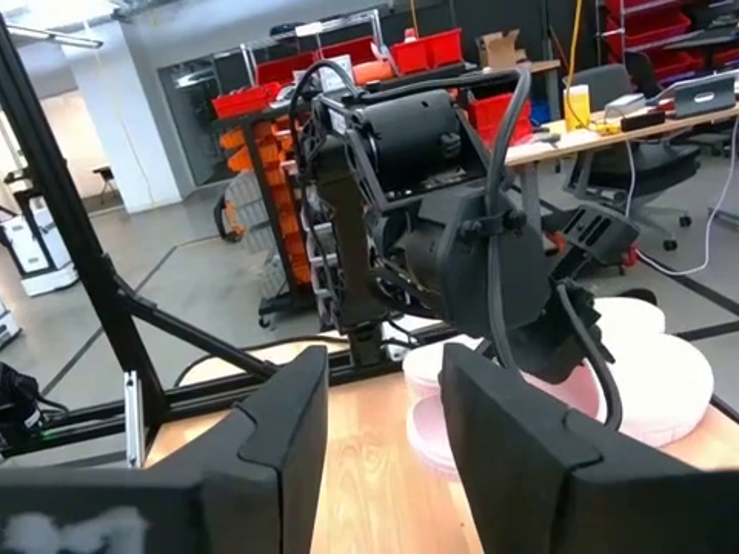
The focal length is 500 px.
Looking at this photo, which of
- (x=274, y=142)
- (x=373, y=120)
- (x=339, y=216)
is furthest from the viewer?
(x=274, y=142)

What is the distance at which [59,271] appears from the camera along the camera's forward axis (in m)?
4.788

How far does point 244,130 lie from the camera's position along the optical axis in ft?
8.696

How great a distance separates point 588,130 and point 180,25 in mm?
4703

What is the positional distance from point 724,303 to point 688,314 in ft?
0.526

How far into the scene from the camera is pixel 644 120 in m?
2.255

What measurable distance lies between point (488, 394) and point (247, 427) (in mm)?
38

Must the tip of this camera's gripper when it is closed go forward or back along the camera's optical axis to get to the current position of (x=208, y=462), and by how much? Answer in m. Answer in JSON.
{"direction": "back", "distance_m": 0.053}

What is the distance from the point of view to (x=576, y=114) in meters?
2.552

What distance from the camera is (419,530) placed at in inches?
20.83

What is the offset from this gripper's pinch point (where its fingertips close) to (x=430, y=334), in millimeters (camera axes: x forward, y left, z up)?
(729, -97, -77)

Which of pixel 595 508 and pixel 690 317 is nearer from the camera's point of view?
pixel 595 508

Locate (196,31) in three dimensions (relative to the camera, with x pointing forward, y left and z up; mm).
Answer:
(5334, 1918, 2710)

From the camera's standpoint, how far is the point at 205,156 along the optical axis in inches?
232.68

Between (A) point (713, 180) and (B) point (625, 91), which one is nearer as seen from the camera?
(B) point (625, 91)

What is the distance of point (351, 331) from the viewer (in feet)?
2.559

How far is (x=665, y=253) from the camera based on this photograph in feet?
8.987

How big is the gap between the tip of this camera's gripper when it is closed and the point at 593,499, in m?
0.059

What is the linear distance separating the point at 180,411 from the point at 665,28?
5309mm

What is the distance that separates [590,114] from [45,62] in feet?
18.508

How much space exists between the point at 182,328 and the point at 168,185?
557.2 centimetres

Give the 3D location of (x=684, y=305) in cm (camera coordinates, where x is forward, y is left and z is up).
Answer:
(226.2, -137.4, -12.6)

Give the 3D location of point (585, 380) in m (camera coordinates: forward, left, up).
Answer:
(0.371, -0.156, -0.076)

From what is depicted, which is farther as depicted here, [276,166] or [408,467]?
[276,166]

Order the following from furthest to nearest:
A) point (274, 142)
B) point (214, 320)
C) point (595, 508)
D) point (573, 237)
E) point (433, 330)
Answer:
point (214, 320) > point (274, 142) > point (433, 330) > point (573, 237) > point (595, 508)

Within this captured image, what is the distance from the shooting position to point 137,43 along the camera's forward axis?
17.603 feet

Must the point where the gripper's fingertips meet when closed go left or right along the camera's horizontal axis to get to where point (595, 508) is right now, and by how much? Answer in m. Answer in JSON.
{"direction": "right", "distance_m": 0.021}
